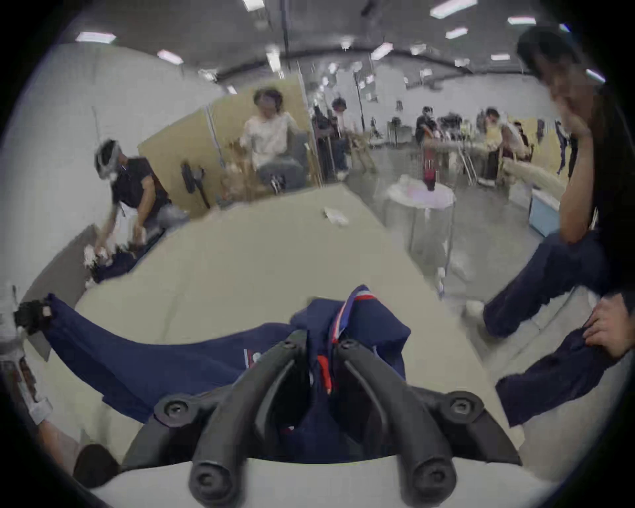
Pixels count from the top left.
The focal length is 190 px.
### Which is at a greater distance from the camera, the spot at 270,144 or the spot at 186,215?
A: the spot at 186,215
B: the spot at 270,144
B

### How far are the spot at 327,94 and the spot at 186,215 from each other?
A: 0.8 m
B: 3.4 m
C: 7.0 m
D: 1.7 m
C

### What's the 3D distance the spot at 225,170 to the spot at 270,144?
A: 1.1 m
B: 0.6 m
B

### Estimate how far from the lens the spot at 387,297 is.
A: 0.3 m
B: 0.5 m
C: 1.0 m
D: 0.7 m
A

### How far away from the viewer does the spot at 160,295 sit?
A: 0.8 m
B: 0.2 m
C: 0.4 m
C

### does the spot at 225,170 exceed 0.7 m in distance from the camera
A: Yes
B: No
A

